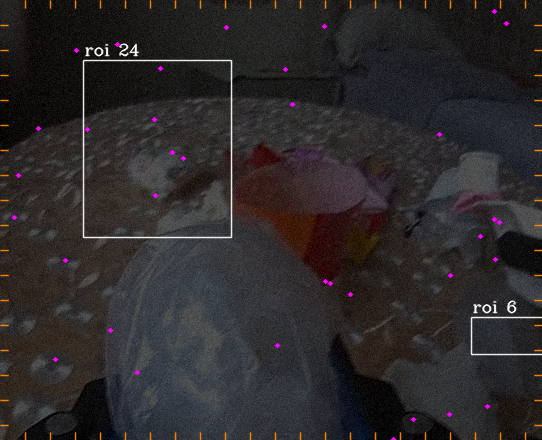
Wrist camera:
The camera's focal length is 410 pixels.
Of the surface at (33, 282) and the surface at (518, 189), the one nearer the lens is the surface at (33, 282).
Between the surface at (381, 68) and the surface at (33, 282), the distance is 139 cm.
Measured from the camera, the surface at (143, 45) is 141 cm away.
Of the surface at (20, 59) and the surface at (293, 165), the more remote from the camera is the surface at (20, 59).
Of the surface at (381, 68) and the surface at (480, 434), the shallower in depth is the surface at (480, 434).
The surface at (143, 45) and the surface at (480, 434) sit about 158 cm from each other.
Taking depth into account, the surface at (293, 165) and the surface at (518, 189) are 46 cm apart.
